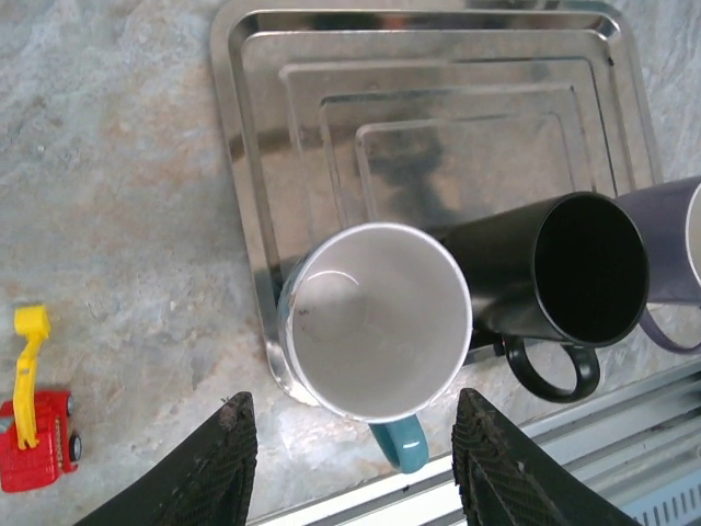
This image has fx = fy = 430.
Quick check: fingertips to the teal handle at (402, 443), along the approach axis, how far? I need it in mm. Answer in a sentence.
In the gripper's forward direction, the gap from the tips to the teal handle at (402, 443) measures 66 millimeters.
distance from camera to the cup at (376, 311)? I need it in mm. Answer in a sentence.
The distance between the camera and the cup at (376, 311) comes out to 260 millimeters.
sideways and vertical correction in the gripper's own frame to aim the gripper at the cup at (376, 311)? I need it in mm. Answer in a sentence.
Aligning the claw with the cup at (376, 311) in the gripper frame takes 14 millimeters to the right and 71 millimeters down.
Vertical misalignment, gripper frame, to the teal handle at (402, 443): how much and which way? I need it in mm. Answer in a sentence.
Seen from the wrist camera, the teal handle at (402, 443) sits off the gripper axis vertically, at 89 millimeters down.
